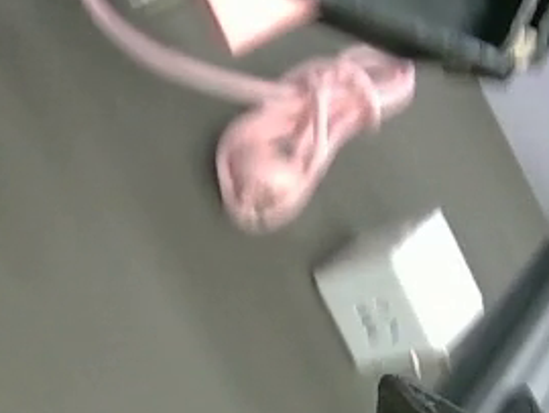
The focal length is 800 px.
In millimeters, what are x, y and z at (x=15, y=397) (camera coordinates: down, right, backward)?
(78, -106, -309)

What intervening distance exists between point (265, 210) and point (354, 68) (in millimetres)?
103

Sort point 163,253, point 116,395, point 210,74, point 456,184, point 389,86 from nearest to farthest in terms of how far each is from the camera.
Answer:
point 116,395 < point 163,253 < point 210,74 < point 389,86 < point 456,184

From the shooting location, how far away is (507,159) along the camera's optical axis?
0.671 m

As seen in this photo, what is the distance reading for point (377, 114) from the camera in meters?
0.475

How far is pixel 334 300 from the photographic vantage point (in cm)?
45.3

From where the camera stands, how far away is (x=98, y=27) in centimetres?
40.3

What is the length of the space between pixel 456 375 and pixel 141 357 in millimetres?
267

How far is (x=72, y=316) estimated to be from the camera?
34.0cm

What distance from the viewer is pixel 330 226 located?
48.7cm

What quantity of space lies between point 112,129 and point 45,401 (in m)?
0.140

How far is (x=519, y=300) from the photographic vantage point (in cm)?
64.1

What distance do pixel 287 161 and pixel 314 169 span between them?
2.2cm

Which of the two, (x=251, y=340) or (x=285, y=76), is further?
(x=285, y=76)

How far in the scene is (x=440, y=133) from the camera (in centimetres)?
60.9

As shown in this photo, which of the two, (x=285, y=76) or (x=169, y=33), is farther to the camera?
(x=285, y=76)

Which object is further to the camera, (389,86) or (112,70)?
(389,86)

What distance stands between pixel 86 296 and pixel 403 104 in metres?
0.312

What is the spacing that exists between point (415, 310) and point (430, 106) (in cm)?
22.5

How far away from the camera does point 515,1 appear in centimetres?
25.6

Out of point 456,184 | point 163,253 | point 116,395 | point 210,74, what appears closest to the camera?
point 116,395

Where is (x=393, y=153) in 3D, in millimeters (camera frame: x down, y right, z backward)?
(-34, 79, -559)

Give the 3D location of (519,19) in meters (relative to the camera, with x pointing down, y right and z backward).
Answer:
(-0.055, 0.072, -0.256)
